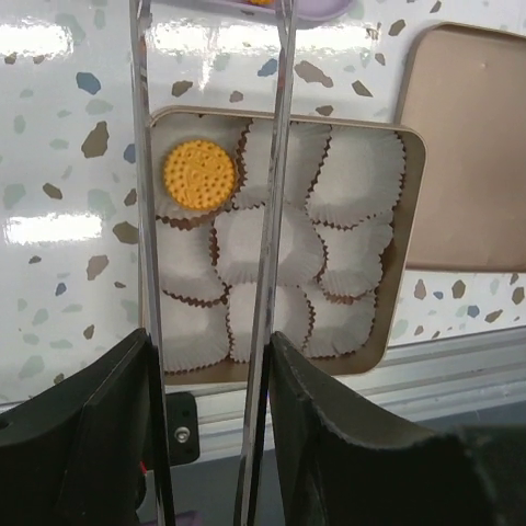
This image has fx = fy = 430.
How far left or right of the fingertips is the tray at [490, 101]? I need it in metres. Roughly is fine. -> 0.21 metres to the right
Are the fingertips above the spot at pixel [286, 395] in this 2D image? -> yes
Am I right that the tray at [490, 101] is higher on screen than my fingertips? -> yes
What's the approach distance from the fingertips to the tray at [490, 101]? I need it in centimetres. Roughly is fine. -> around 24 centimetres
